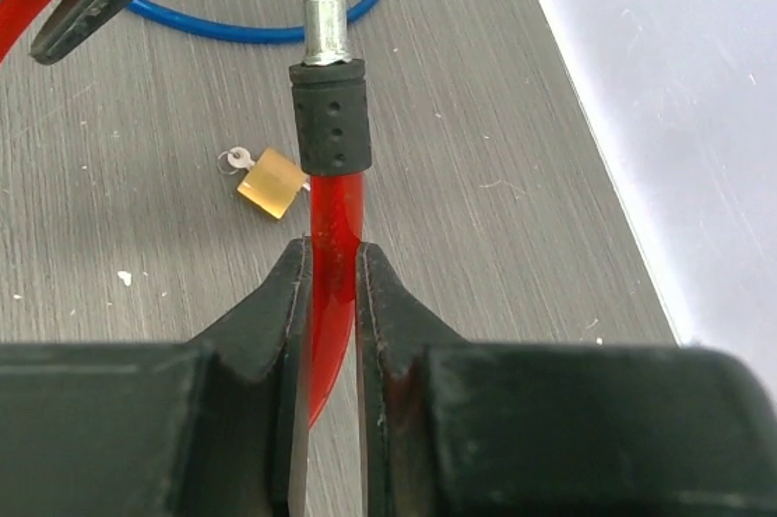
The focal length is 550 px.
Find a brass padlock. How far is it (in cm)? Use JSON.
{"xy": [274, 180], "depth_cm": 41.7}
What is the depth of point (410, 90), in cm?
53.3
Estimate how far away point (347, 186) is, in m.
0.130
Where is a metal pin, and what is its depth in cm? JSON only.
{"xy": [324, 3], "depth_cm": 12.2}
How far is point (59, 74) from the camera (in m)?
0.395
